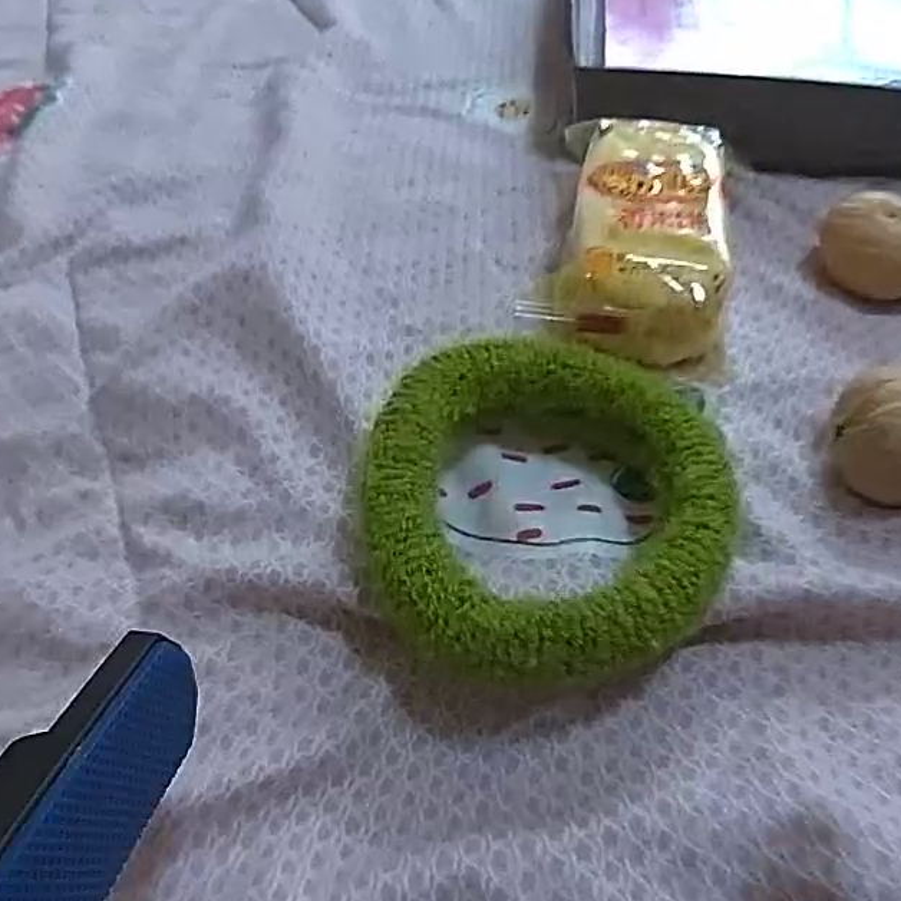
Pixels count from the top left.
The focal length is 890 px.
If only the left half of the picture were kept, would the green fuzzy hair scrunchie be cropped out? Yes
Left or right: which direction should I push the green fuzzy hair scrunchie to close its gap with the photo's centre line? Left
